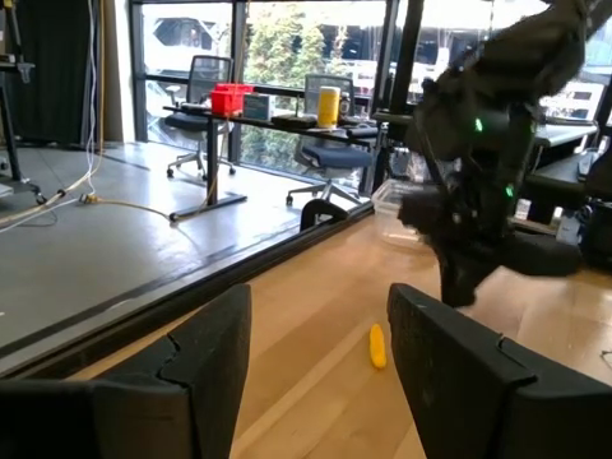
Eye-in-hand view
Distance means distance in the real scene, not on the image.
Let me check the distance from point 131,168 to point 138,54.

1.42 metres

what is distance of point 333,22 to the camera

3.43 metres

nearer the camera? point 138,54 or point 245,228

point 245,228

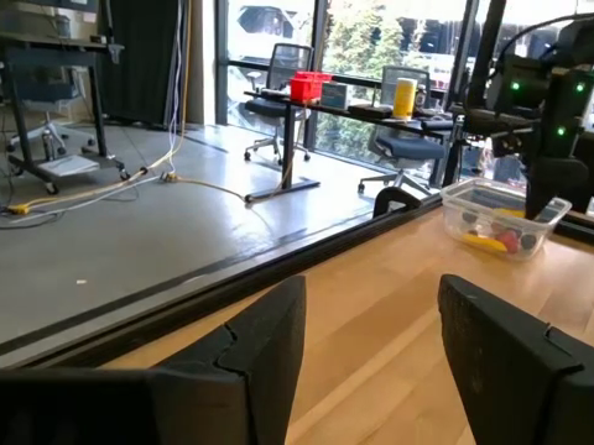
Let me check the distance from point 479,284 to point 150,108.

4.83 metres

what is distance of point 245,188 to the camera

3.29 metres

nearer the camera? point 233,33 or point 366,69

point 366,69

